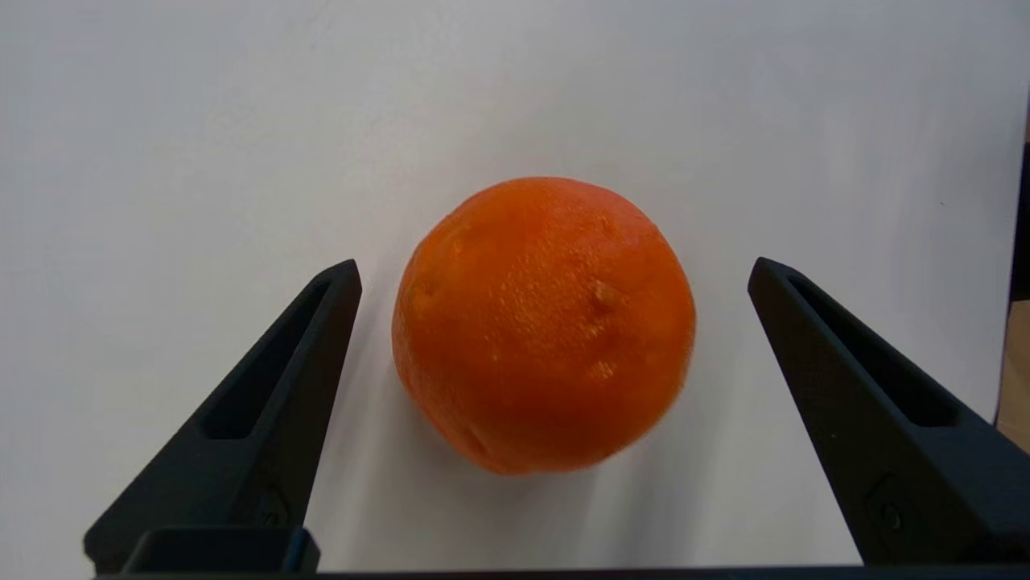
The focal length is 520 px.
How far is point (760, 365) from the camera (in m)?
0.193
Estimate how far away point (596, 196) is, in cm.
11.9
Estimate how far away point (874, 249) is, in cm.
21.5
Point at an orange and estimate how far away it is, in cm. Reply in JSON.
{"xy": [545, 321], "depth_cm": 10.3}
